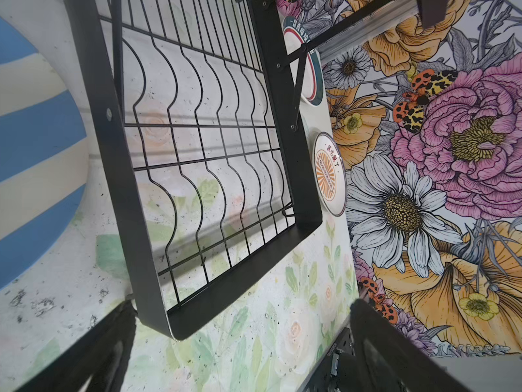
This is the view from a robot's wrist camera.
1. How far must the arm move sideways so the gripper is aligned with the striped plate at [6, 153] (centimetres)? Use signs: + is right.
-16.0
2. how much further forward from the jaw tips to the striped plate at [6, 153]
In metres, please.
0.085
